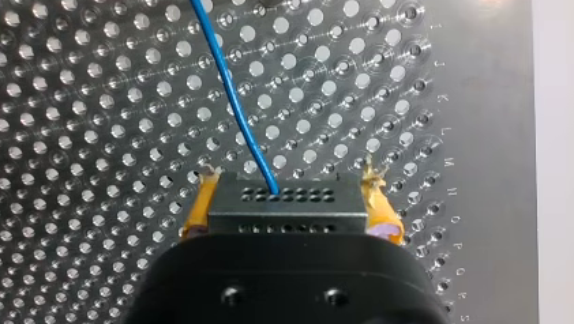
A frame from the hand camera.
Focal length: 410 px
- How far are the spot at [484, 262] and the spot at [225, 48] from each other? Report lengths in cm. Tell me briefly.
- Looks like 21.9cm.
- What is the depth value of the spot at [356, 144]? Report lengths in cm. Tell me briefly.
- Roughly 25.6cm from the viewpoint.
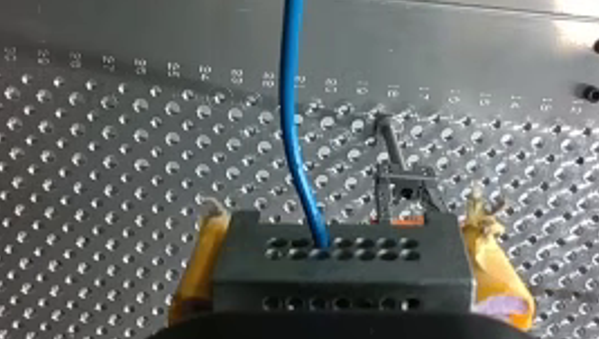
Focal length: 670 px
- How far are the spot at [559, 313] and the spot at [14, 304] from each other? Report lengths in cm. Tell me briefly.
- Looks like 39.5cm.
- What is the depth value of the spot at [483, 34]? Report lengths in cm. Tell me briefly.
- Roughly 41.8cm from the viewpoint.
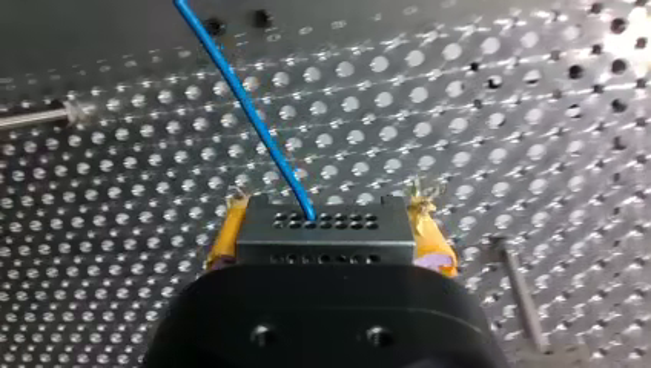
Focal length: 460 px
- How far are the spot at [381, 77] and the spot at [234, 227] from each other? Report lengths in cm. Tell me briefly.
- Looks like 17.0cm.
- What is the depth value of the spot at [234, 227]? Report lengths in cm. Tell me briefly.
- Roughly 12.5cm from the viewpoint.
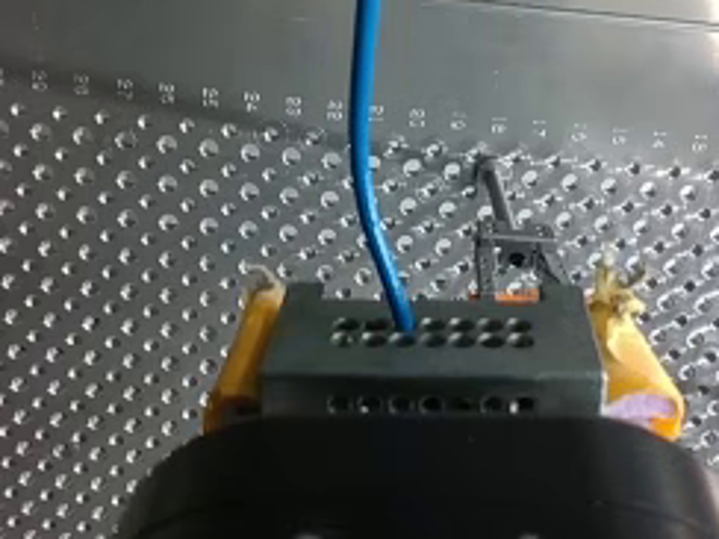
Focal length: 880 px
- How far are the spot at [531, 248] and the spot at [646, 89] from each other? Report lengths in cm. Tell me briefly.
- Looks like 14.0cm.
- What is the depth value of the spot at [531, 248]? Report lengths in cm. Tell me briefly.
- Roughly 32.8cm from the viewpoint.
